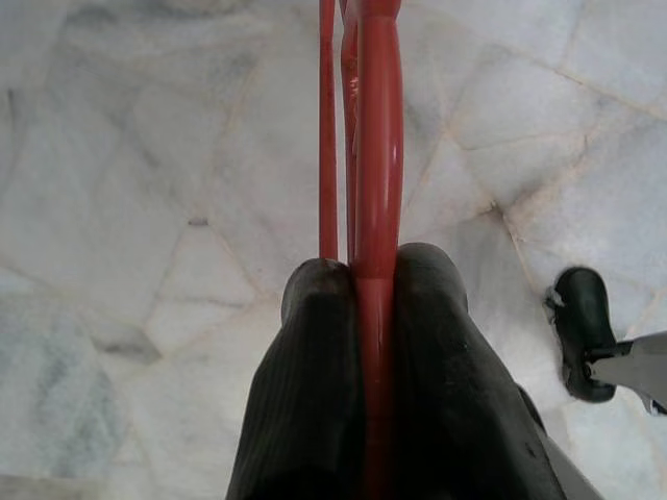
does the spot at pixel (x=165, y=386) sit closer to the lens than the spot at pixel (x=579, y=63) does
no
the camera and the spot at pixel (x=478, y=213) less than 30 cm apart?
no
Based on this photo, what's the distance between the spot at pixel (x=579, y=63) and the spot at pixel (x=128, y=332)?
about 78.6 cm
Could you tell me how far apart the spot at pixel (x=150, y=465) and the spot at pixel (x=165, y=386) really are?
about 13.5 cm
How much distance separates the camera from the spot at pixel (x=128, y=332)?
about 68.0 cm
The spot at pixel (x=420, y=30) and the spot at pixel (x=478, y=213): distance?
about 27.4 cm
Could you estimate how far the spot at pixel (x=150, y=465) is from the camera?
about 69.1 cm
